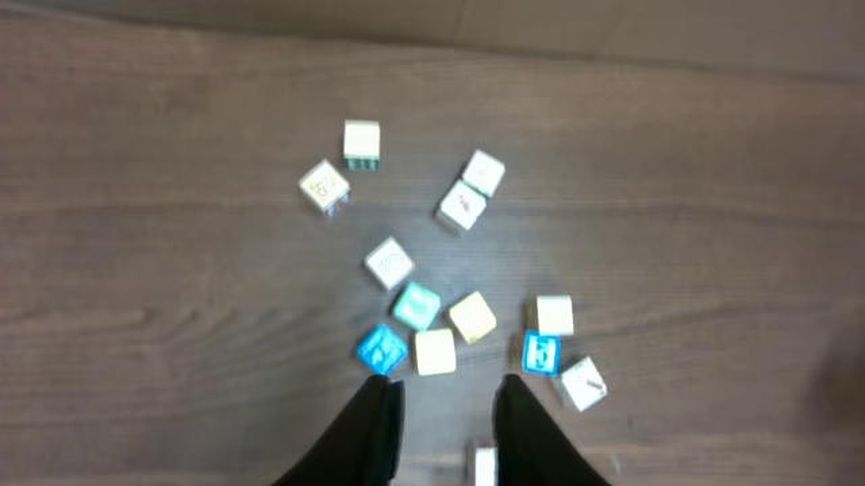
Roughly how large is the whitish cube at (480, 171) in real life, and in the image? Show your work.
Actual span ≈ 3.2 cm
Endpoints: (467, 164), (499, 182)
Apparent span = sqrt((499 - 467)^2 + (182 - 164)^2) = 37 px
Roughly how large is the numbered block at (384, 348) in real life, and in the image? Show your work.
Actual span ≈ 3.2 cm
Endpoints: (367, 366), (397, 336)
Apparent span = sqrt((397 - 367)^2 + (366 - 336)^2) = 42 px
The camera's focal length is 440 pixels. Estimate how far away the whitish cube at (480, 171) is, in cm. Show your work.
Distance = focal length * actual span / apparent span = 440 * 3.2 / 37 = 38.1 cm
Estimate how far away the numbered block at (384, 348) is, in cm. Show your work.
Distance = focal length * actual span / apparent span = 440 * 3.2 / 42 = 33.5 cm
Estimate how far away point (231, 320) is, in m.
0.356
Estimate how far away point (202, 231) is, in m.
0.366
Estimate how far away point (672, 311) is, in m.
0.416
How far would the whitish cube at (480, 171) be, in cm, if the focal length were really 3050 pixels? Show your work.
Distance = focal length * actual span / apparent span = 3050 * 3.2 / 37 = 263.8 cm
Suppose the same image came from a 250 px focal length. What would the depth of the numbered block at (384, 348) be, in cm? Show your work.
Distance = focal length * actual span / apparent span = 250 * 3.2 / 42 = 19.0 cm
